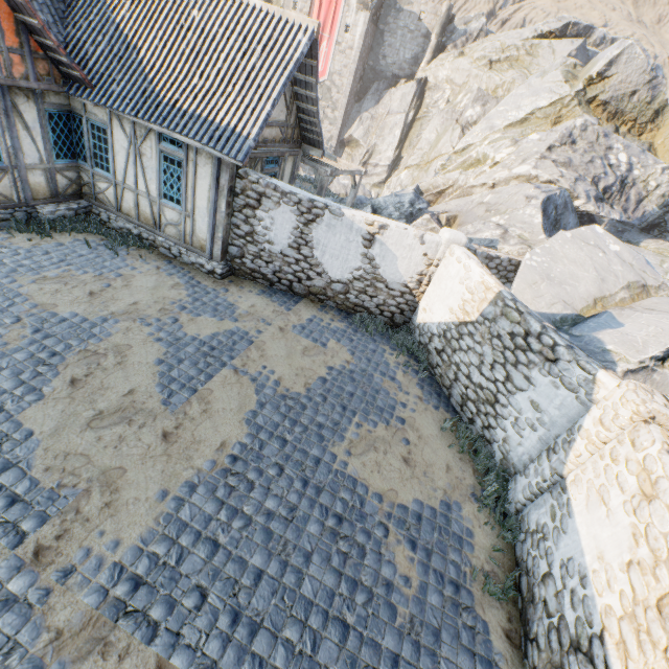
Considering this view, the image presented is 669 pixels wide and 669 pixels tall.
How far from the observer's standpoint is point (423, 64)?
3394 cm

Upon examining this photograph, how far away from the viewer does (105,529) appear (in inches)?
173

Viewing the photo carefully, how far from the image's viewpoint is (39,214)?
30.9ft

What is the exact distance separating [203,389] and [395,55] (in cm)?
4235

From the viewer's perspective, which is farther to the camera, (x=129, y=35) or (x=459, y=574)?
(x=129, y=35)

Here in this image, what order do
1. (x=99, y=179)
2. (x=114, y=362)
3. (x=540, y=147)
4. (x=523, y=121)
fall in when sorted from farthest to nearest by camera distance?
1. (x=523, y=121)
2. (x=540, y=147)
3. (x=99, y=179)
4. (x=114, y=362)

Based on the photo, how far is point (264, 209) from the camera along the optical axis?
9086 mm

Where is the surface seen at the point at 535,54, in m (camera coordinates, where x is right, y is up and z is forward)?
(17.15, 23.84, 28.52)

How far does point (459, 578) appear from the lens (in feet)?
17.1

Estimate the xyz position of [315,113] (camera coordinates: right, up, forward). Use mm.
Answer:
(-591, 6754, 10219)

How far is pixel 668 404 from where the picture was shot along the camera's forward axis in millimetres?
4715

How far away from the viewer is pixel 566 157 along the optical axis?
50.9 feet

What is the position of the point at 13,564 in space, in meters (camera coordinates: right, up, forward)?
(-3.73, -2.68, 3.89)

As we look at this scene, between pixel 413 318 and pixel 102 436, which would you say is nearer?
pixel 102 436

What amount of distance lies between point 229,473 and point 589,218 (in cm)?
1862

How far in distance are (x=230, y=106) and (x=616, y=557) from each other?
423 inches

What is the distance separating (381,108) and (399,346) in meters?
36.0

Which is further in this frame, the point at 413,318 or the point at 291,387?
the point at 413,318

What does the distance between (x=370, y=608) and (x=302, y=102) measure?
12.2 meters

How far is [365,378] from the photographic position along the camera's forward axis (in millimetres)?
8305

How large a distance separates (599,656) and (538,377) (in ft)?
13.1

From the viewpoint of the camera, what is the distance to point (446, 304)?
29.5 ft

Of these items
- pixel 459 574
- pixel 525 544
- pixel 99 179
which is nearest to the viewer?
pixel 459 574
